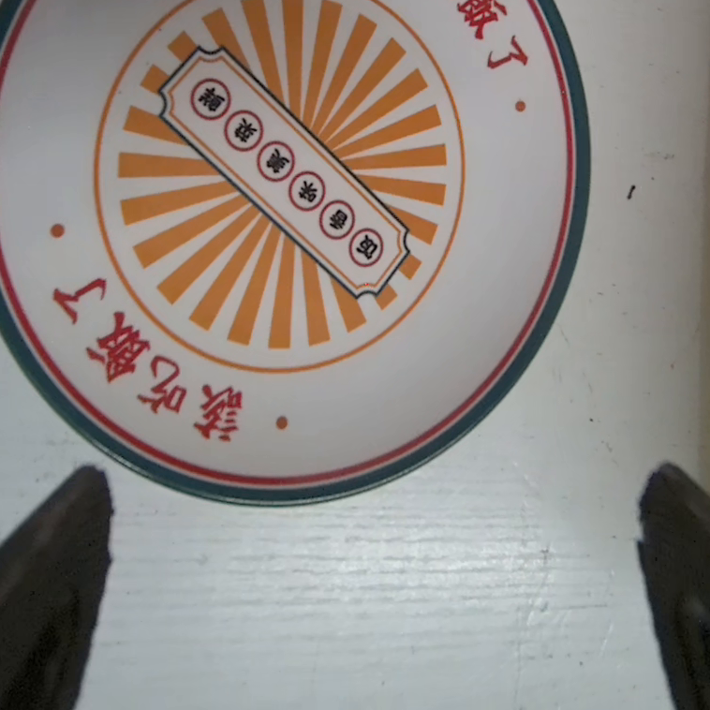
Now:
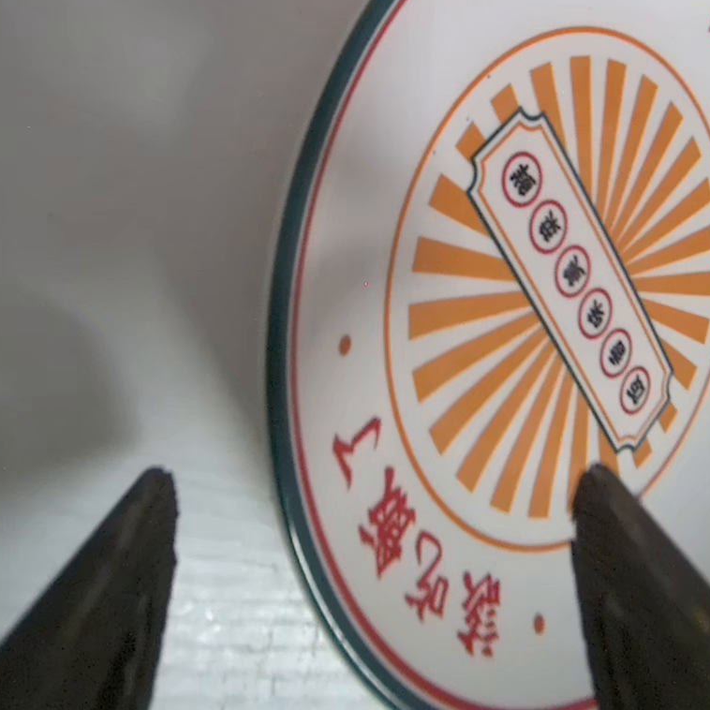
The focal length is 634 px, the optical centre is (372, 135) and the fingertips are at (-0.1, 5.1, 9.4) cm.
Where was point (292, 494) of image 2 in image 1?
[11, 329]
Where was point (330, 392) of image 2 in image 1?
[46, 262]
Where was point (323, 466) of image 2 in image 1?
[44, 310]
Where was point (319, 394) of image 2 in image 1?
[34, 264]
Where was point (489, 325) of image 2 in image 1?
[200, 209]
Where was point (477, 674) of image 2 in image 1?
[215, 452]
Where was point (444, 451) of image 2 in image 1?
[175, 301]
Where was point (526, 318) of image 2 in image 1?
[236, 200]
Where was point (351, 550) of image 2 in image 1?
[79, 364]
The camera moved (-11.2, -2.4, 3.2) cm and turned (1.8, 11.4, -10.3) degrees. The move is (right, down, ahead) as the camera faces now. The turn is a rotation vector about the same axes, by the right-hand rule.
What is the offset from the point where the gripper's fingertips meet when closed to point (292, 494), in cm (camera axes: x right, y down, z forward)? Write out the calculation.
In image 1: (11, 329)
Lens distortion: small
With the camera's turn undone = (11, 329) rotated by (-1.8, -11.4, 10.3) degrees = (-223, 292)
Shift in x = -223 − 292 = -515 px
Pixels from centre = -223 − 372 = -595 px
Depth = (focal length × move right − pixels from centre × move ahead) / shift = (634 × (-11.2) − (-595) × 3.2) / (-515) = (-7100.8 − (-1904)) / (-515) = -5196.8 / (-515) = 10.1 cm
Right of the camera ≈ -1.3 cm
Down from the camera ≈ 5.4 cm
From the fingertips = (right, down, depth) − fingertips = (-1.3, 5.4, 10.1) − (-0.1, 5.1, 9.4) = (-1.2, 0.3, 0.7) cm
Between the fingers? maybe
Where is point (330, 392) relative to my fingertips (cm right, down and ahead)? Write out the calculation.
In image 1: (46, 262)
Lens distortion: small
With the camera's turn undone = (46, 262) rotated by (-1.8, -11.4, 10.3) degrees = (-160, 220)
Shift in x = -160 − 330 = -490 px
Pixels from centre = -160 − 372 = -532 px
Depth = (focal length × move right − pixels from centre × move ahead) / shift = (634 × (-11.2) − (-532) × 3.2) / (-490) = (-7100.8 − (-1702.4)) / (-490) = -5398.4 / (-490) = 11.0 cm
Right of the camera ≈ -0.7 cm
Down from the camera ≈ 4.2 cm
From the fingertips = (right, down, depth) − fingertips = (-0.7, 4.2, 11.0) − (-0.1, 5.1, 9.4) = (-0.6, -0.9, 1.6) cm
Between the fingers? no
